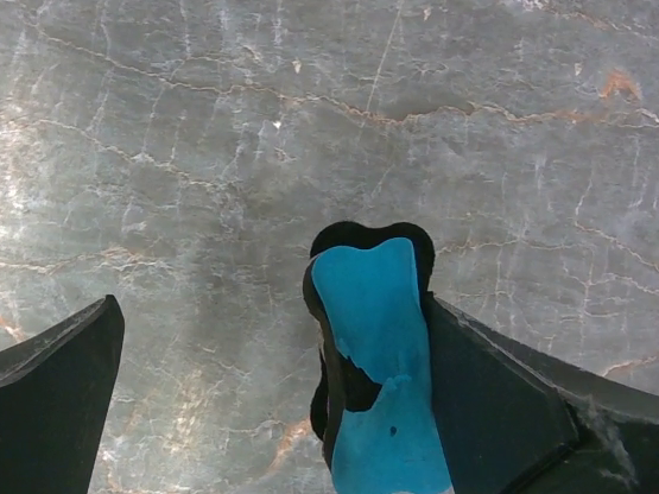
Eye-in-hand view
how much deeper in the frame is the surface at x=216, y=257 than the small blue eraser at x=374, y=356
2.9 in
distance camera the surface at x=254, y=182
8.1 in
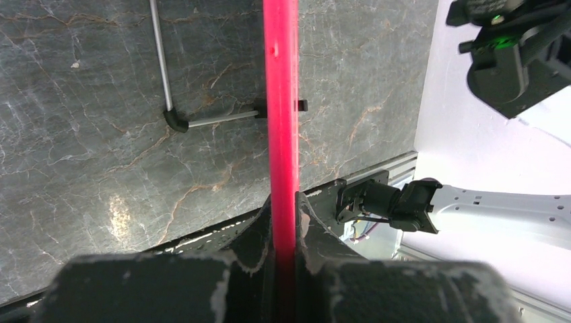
distance camera the red strip at x=281, y=121
2.7 in
